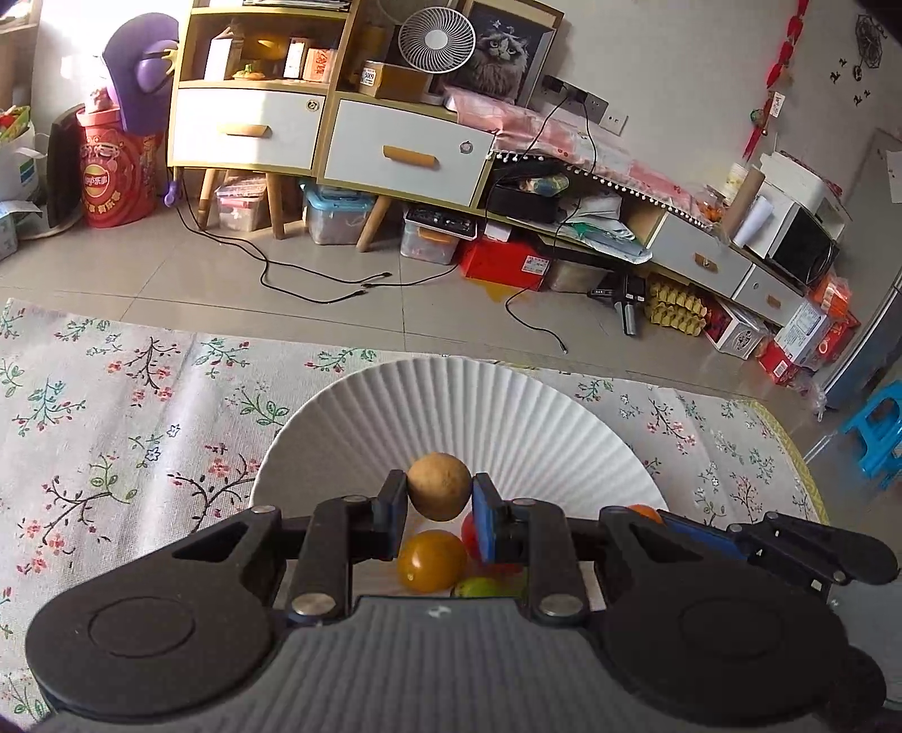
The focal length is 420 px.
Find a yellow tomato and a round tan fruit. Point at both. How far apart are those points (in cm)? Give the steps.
Yellow tomato: at (432, 560), depth ≈ 16.4 cm
Round tan fruit: at (438, 485), depth ≈ 13.3 cm
Offset in the image plane ≈ 4.0 cm
Depth offset = 16.4 − 13.3 = 3.1 cm
Total distance = √(offset in the image plane² + depth offset²) = √(4.0² + 3.1²) = 5.1 cm
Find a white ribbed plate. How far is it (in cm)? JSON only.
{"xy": [451, 405], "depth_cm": 22.8}
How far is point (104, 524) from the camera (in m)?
0.14
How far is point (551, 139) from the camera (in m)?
0.86
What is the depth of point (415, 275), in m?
1.03
